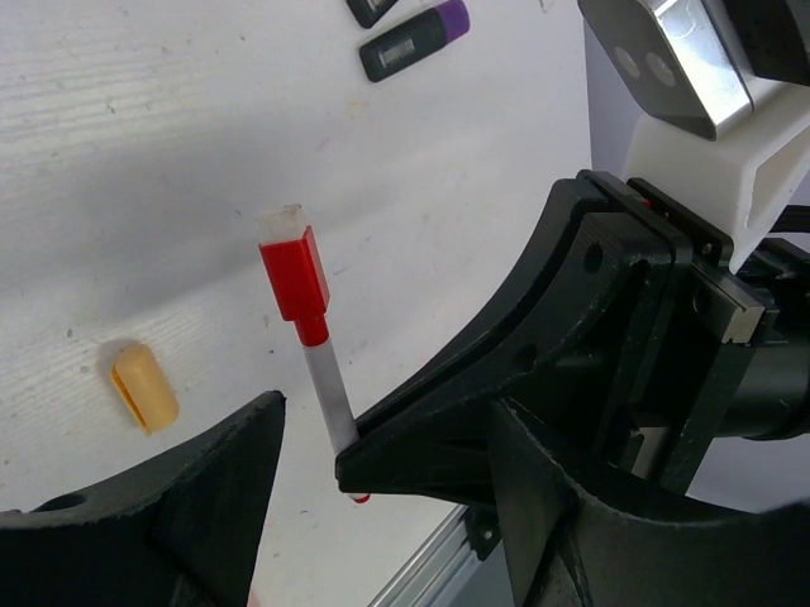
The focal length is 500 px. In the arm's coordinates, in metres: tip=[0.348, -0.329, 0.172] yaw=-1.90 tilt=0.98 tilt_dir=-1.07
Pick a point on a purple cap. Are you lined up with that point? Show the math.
Purple cap: pixel (457, 24)
Spot straight below the gripper: (176, 313)
Offset right in the picture ~ 0.205 m
Offset up in the picture ~ 0.191 m
Picture right, in the arm's axes = (cos(yaw), sin(yaw)) = (cos(-1.90), sin(-1.90)) = (-0.323, -0.946)
Picture up, in the arm's axes = (-sin(yaw), cos(yaw)) = (0.946, -0.323)
Move = offset right * picture right + offset up * picture up = 0.205 * (-0.323, -0.946) + 0.191 * (0.946, -0.323) = (0.114, -0.256) m
New position = tip + move = (0.348, -0.329) + (0.114, -0.256) = (0.462, -0.585) m
Distance to move = sqrt(0.114**2 + (-0.256)**2) = 0.280 m
Lined up (within 0.02 m)? 0.280 >= 0.02, so no
